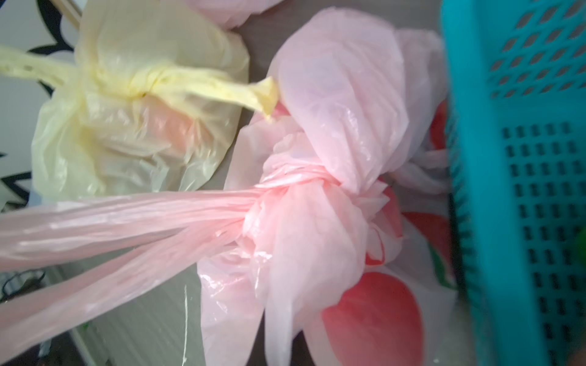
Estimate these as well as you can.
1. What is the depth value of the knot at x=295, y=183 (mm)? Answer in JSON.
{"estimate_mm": 83}
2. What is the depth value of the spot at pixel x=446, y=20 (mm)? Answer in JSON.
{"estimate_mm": 104}
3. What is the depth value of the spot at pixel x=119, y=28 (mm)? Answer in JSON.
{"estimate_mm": 191}
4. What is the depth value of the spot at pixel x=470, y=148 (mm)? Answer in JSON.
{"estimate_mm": 92}
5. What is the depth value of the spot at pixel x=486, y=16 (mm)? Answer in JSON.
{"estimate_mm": 109}
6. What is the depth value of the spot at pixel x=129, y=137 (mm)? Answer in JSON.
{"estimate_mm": 207}
